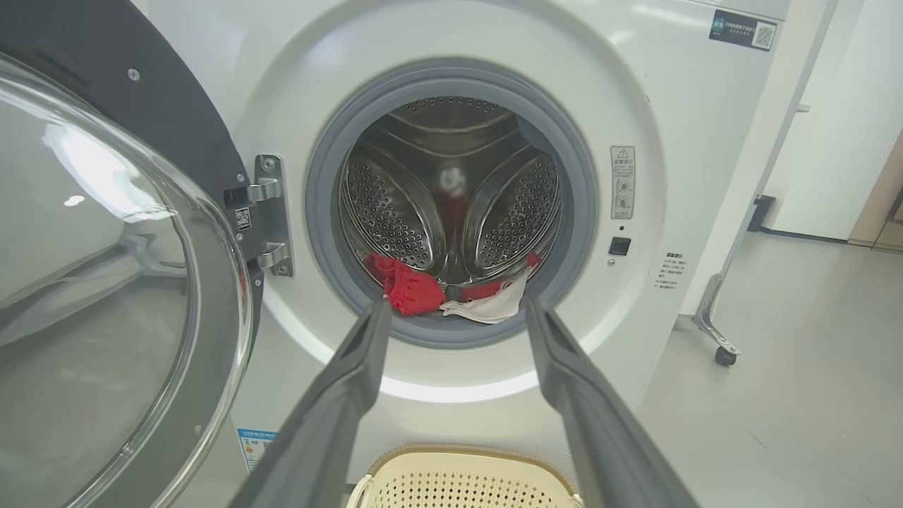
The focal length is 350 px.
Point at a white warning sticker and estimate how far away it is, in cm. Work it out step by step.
Pixel: (622, 152)
Endpoints: (623, 146), (623, 218)
Size in the image = 218 - 146 = 72 px
Actual size ≈ 7.5 cm
Distance from the camera = focal length * actual size / size in the image = 350 * 7.5 / 72 = 36.5 cm
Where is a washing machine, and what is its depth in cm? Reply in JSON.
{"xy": [252, 142], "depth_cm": 34.0}
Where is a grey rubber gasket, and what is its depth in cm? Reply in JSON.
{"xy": [471, 78], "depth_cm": 32.4}
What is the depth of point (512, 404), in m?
0.457
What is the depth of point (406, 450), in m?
0.464
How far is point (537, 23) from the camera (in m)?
0.301
